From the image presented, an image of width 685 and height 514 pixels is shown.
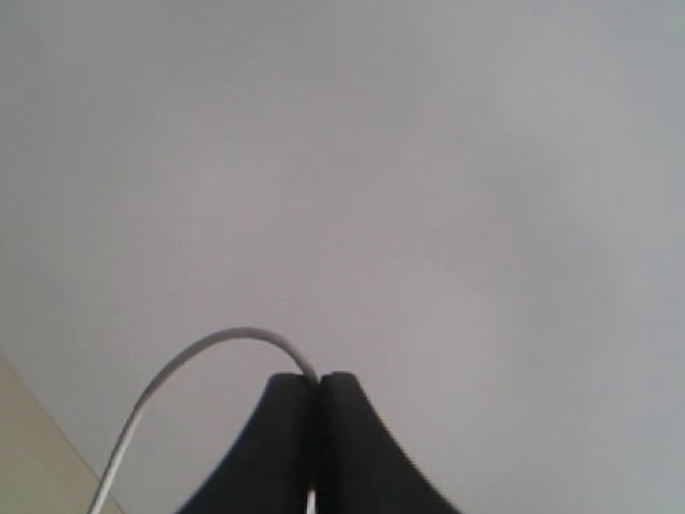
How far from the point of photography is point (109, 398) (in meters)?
0.84

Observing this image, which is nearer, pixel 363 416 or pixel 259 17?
pixel 363 416

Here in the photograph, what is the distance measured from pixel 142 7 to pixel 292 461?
2.552 feet

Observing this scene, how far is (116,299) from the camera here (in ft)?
2.69

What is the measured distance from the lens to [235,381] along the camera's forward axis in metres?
0.73

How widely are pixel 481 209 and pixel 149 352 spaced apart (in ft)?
1.42

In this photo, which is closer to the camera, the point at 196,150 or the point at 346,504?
the point at 346,504

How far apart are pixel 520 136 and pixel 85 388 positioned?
2.022 feet

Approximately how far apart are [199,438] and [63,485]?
0.20m

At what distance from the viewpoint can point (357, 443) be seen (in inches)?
3.63

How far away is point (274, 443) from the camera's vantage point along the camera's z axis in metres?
0.09

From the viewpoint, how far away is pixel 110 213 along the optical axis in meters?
0.81

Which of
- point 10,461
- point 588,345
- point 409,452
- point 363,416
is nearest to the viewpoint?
point 363,416

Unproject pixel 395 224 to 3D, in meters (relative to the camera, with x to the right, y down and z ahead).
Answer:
(0.047, -0.029, 0.615)

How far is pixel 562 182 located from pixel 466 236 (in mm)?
88

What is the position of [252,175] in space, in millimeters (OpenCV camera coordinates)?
(-93, -84, 697)

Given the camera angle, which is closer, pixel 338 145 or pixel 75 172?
pixel 338 145

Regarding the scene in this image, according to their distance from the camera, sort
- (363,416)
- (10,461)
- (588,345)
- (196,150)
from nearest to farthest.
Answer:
(363,416), (588,345), (196,150), (10,461)

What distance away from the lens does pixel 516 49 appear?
548mm

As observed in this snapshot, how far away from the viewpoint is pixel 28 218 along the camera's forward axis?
2.956 feet

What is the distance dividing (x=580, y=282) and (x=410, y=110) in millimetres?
201

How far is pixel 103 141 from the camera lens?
2.669ft

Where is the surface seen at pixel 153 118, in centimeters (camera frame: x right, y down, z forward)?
(-21.5, -15.7, 76.6)
